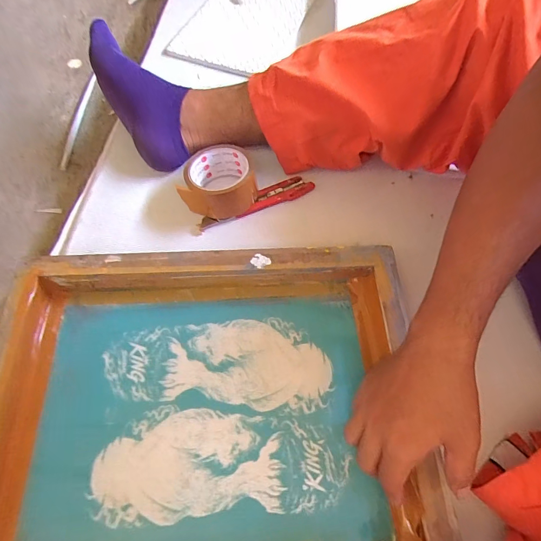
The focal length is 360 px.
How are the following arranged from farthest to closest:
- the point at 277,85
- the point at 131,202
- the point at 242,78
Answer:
the point at 242,78, the point at 131,202, the point at 277,85

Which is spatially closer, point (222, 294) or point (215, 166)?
point (222, 294)

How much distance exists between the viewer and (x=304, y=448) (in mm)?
382

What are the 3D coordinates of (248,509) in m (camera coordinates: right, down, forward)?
(-0.021, 0.234, 0.356)

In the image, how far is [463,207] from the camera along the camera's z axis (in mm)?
318

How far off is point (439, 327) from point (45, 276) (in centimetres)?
42.1

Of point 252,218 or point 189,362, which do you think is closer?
point 189,362

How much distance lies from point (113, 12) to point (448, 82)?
806 millimetres

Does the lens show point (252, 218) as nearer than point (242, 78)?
Yes

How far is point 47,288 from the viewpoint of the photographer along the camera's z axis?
1.427 feet

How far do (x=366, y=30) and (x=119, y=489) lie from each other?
1.896 feet

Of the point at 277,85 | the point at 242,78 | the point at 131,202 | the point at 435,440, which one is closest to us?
the point at 435,440

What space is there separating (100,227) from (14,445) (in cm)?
26.8

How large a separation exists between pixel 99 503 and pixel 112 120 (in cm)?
60.6

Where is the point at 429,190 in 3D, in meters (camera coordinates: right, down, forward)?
(0.230, -0.116, 0.526)

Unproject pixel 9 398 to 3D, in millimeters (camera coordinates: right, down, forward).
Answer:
(-282, 139, 392)

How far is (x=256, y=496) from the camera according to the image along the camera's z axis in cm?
36.1

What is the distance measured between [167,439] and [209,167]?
1.159 ft

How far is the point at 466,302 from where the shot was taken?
290 millimetres

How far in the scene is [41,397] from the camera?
39.6cm

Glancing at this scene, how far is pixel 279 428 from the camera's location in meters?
0.39

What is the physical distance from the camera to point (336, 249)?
44.9 cm

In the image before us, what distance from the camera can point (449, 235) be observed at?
323 mm
